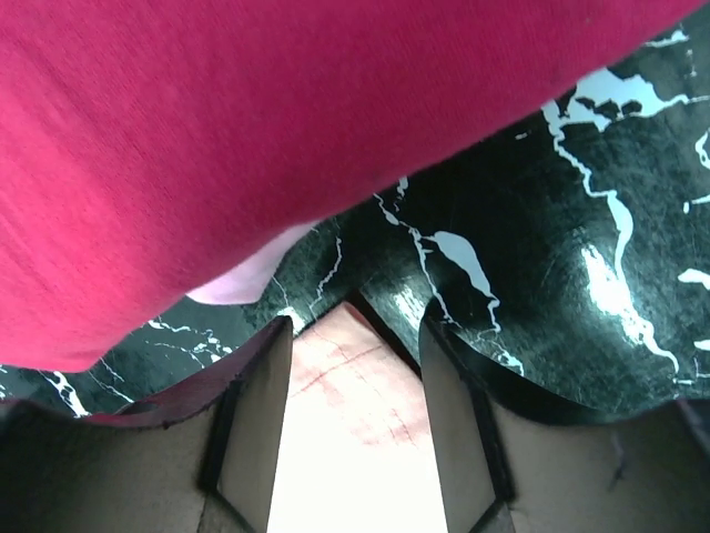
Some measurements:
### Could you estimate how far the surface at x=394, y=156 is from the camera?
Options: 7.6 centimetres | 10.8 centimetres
7.6 centimetres

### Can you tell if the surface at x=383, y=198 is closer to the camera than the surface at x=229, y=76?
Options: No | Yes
No

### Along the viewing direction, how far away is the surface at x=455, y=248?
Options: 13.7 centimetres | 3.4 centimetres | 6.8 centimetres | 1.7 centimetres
13.7 centimetres

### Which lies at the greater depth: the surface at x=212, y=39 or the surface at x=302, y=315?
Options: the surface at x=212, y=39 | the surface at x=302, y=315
the surface at x=302, y=315

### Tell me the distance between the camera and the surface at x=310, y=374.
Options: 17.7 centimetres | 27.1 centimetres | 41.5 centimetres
17.7 centimetres

